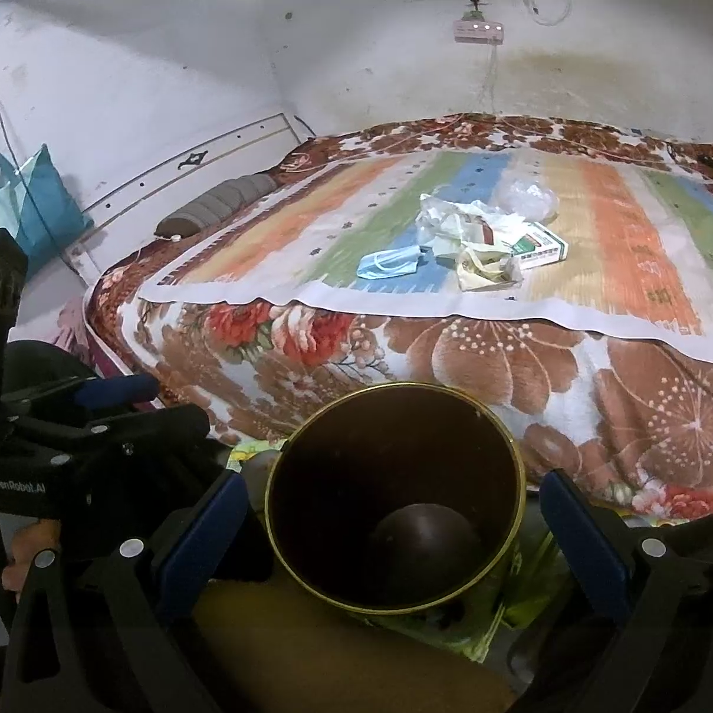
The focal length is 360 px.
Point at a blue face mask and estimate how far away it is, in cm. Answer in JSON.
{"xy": [391, 264], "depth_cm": 46.7}
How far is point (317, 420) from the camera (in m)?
0.392
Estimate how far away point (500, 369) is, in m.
0.340
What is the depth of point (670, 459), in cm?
28.0
